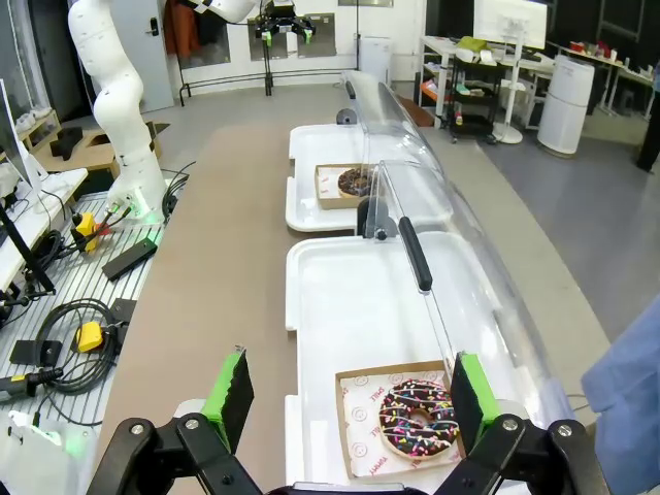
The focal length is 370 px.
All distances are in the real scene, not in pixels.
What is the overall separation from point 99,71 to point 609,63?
190.66 inches

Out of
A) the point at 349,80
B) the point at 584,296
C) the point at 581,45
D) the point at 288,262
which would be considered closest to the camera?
the point at 288,262

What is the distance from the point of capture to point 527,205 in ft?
7.469

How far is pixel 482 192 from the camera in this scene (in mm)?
2377

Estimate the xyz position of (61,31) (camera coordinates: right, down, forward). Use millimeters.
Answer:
(-3782, -3091, 3476)

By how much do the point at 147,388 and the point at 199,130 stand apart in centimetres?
308.6

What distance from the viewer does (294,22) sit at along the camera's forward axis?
2.671 ft

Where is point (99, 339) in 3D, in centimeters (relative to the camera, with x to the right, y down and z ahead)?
(-47.6, 17.0, 63.9)

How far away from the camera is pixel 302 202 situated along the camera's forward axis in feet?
2.398

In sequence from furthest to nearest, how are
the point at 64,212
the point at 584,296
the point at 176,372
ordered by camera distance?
the point at 584,296, the point at 64,212, the point at 176,372

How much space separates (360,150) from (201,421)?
34.03 inches

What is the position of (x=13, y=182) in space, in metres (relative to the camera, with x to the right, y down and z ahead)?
(-1.186, -0.271, 0.996)

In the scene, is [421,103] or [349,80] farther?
[421,103]

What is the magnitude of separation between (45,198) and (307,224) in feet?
3.238

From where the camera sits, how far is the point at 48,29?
10.596 ft

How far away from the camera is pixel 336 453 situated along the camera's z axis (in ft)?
1.254

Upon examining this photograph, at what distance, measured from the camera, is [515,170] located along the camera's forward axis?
102.98 inches

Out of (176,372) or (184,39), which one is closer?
(176,372)

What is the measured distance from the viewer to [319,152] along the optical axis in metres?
0.882

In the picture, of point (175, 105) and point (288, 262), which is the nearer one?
point (288, 262)

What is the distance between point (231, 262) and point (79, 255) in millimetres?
589

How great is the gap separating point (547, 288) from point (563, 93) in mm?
2044

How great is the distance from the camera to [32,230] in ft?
2.841
